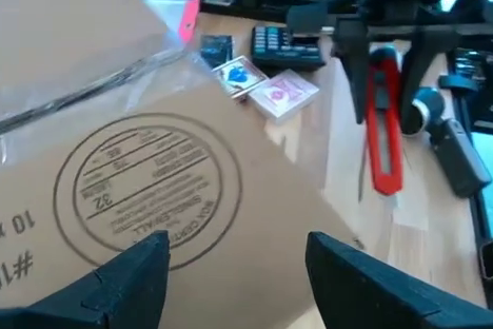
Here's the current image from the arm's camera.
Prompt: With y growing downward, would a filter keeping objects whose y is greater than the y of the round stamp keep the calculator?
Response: no

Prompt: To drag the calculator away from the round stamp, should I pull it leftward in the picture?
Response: no

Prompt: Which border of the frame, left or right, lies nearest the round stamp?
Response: left

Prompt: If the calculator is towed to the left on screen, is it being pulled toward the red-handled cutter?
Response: no

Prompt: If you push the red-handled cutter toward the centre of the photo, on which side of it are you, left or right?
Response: right

